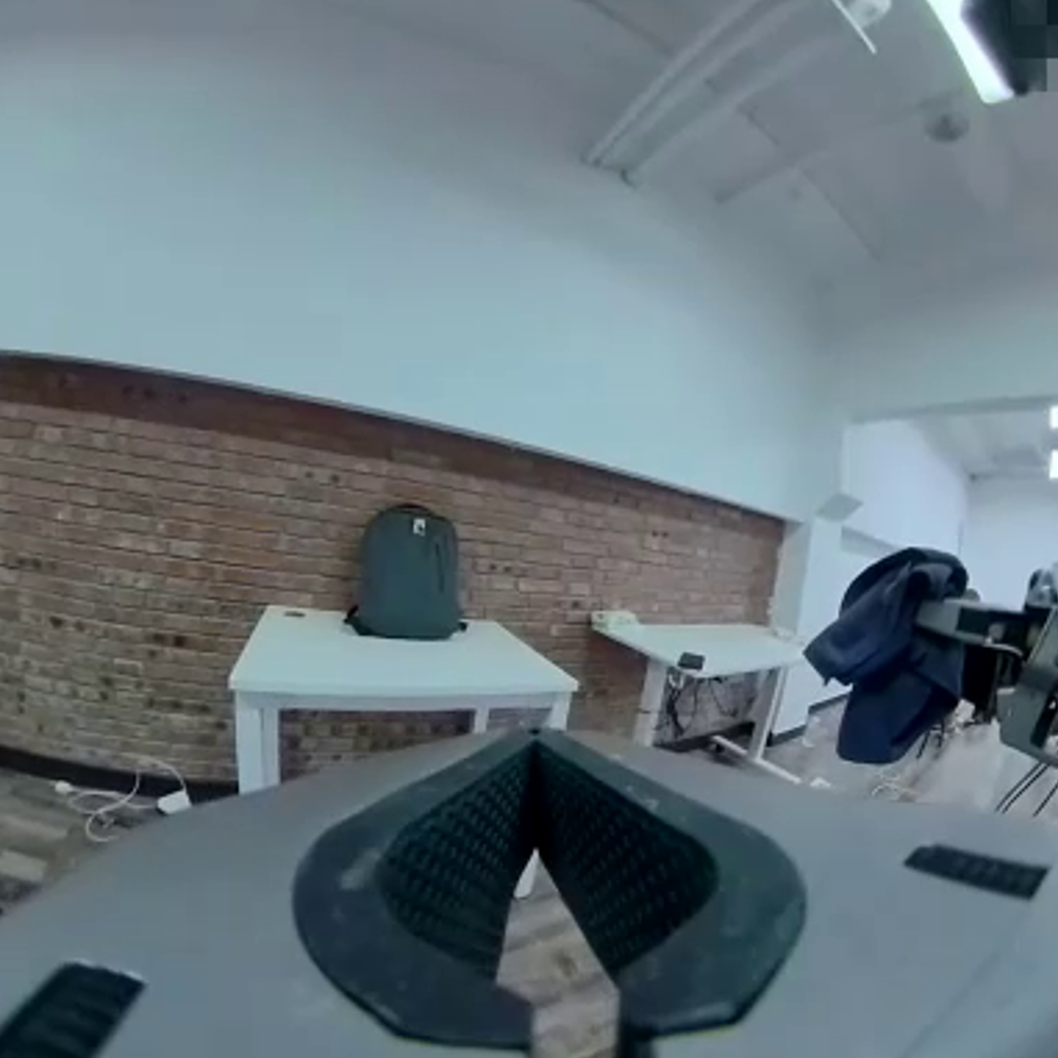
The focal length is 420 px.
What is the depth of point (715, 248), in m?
1.771
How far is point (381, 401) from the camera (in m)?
1.191
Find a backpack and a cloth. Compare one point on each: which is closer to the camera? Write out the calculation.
Backpack: at (404, 548), depth ≈ 122.6 cm
Cloth: at (903, 676), depth ≈ 28.4 cm
Depths: 28.4 < 122.6
Closer: cloth
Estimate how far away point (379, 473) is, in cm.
134.7
